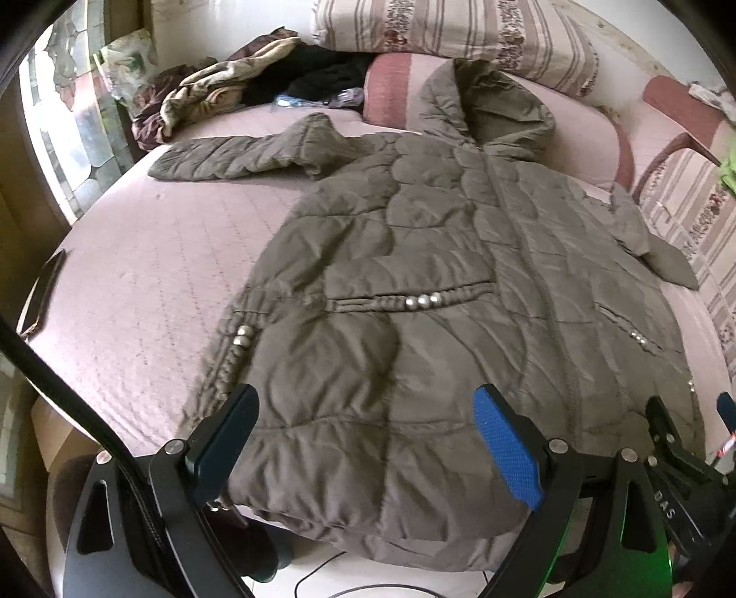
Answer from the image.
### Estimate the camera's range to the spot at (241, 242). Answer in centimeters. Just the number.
28.3

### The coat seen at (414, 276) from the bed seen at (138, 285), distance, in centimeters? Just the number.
28.8

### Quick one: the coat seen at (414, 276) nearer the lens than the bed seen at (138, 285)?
Yes.

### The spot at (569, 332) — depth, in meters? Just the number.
0.190

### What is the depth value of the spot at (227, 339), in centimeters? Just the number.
17.4

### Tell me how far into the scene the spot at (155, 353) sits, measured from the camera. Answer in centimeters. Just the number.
19.7

